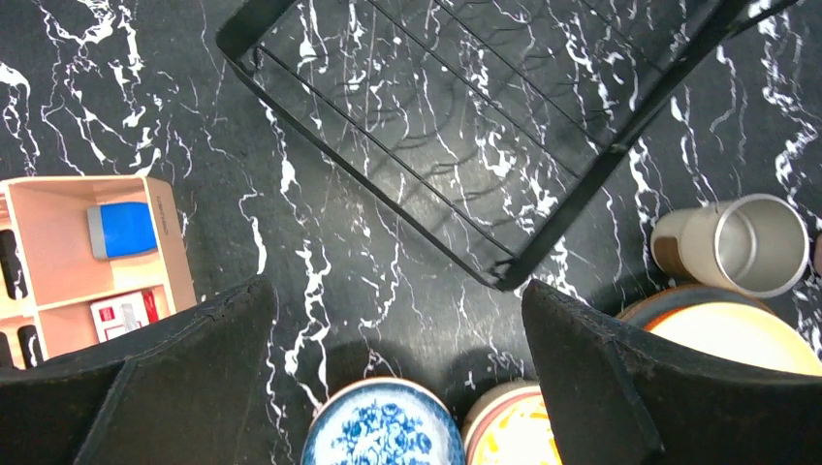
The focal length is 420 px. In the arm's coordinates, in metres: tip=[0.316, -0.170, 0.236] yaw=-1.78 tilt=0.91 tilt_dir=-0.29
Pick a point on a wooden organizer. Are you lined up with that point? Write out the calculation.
Wooden organizer: at (73, 280)
Going straight down, the gripper lands at: (374, 263)
Error right in the picture ≈ -0.218 m
Error up in the picture ≈ -0.012 m
Picture right, in the arm's axes = (cos(yaw), sin(yaw)) = (cos(-1.78), sin(-1.78)) = (-0.208, -0.978)
Picture up, in the arm's axes = (-sin(yaw), cos(yaw)) = (0.978, -0.208)
Move = error right · picture right + error up · picture up = -0.218 · (-0.208, -0.978) + (-0.012) · (0.978, -0.208) = (0.034, 0.216) m
New position = tip + move = (0.316, -0.170) + (0.034, 0.216) = (0.350, 0.046) m
Length of the move = √(0.034² + 0.216²) = 0.219 m
Lined up (within 0.02 m)? 0.219 ≥ 0.02, so no
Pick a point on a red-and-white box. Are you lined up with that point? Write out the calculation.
Red-and-white box: at (124, 312)
Going straight down, the gripper lands at: (374, 263)
Error right in the picture ≈ -0.187 m
Error up in the picture ≈ -0.037 m
Picture right, in the arm's axes = (cos(yaw), sin(yaw)) = (cos(-1.78), sin(-1.78)) = (-0.208, -0.978)
Picture up, in the arm's axes = (-sin(yaw), cos(yaw)) = (0.978, -0.208)
Move = error right · picture right + error up · picture up = -0.187 · (-0.208, -0.978) + (-0.037) · (0.978, -0.208) = (0.003, 0.191) m
New position = tip + move = (0.316, -0.170) + (0.003, 0.191) = (0.319, 0.021) m
Length of the move = √(0.003² + 0.191²) = 0.191 m
Lined up (within 0.02 m)? 0.191 ≥ 0.02, so no
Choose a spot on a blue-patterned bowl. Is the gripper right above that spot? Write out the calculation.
Blue-patterned bowl: at (384, 421)
Going straight down, the gripper lands at: (374, 263)
Error right in the picture ≈ 0.008 m
Error up in the picture ≈ -0.131 m
Picture right, in the arm's axes = (cos(yaw), sin(yaw)) = (cos(-1.78), sin(-1.78)) = (-0.208, -0.978)
Picture up, in the arm's axes = (-sin(yaw), cos(yaw)) = (0.978, -0.208)
Move = error right · picture right + error up · picture up = 0.008 · (-0.208, -0.978) + (-0.131) · (0.978, -0.208) = (-0.130, 0.019) m
New position = tip + move = (0.316, -0.170) + (-0.130, 0.019) = (0.186, -0.151) m
Length of the move = √((-0.130)² + 0.019²) = 0.131 m
Lined up (within 0.02 m)? 0.131 ≥ 0.02, so no
